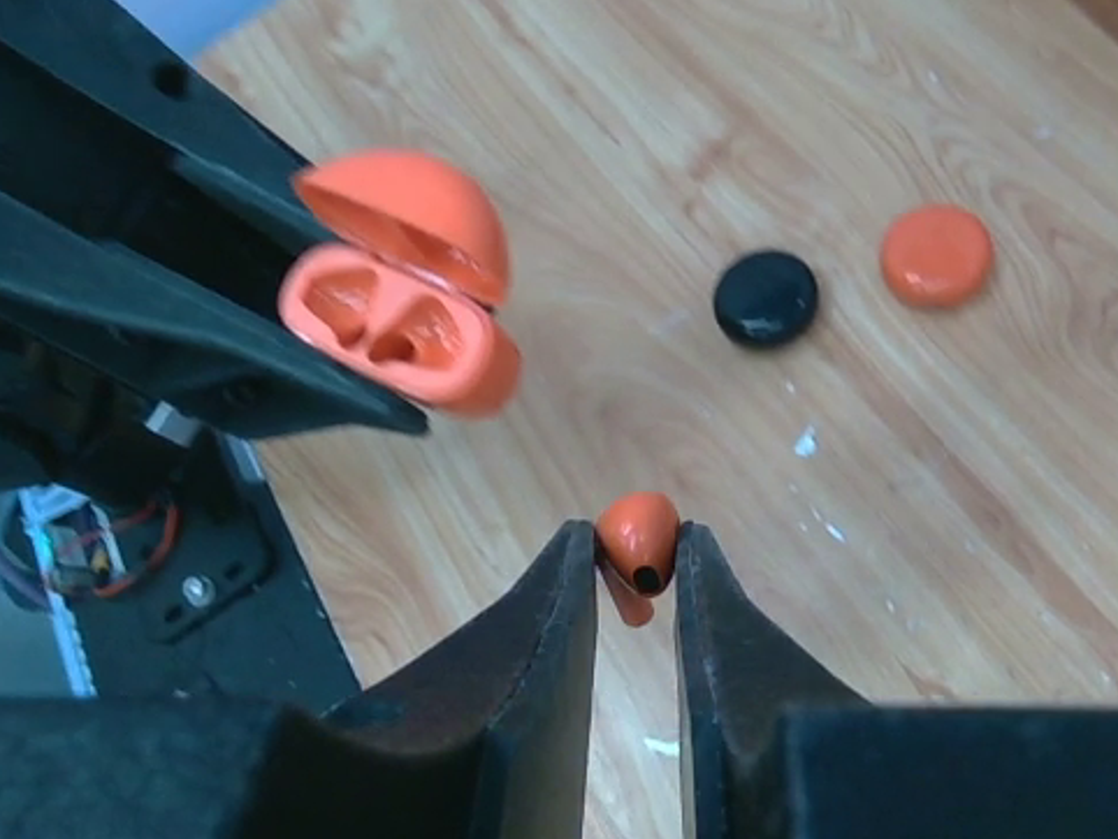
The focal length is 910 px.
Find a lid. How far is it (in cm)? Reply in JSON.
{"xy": [402, 205], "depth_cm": 15.5}
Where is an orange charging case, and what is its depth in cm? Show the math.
Position in the image: (393, 302)
Endpoints: (392, 391), (421, 154)
Size in pixels = sqrt((421 - 392)^2 + (391 - 154)^2) = 239 px
Actual size: about 4.3 cm
Distance from the camera = focal length * actual size / size in pixels = 910 * 4.3 / 239 = 16.4 cm
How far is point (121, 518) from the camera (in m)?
0.456
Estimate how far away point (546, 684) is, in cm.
8.5
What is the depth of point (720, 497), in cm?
40.0
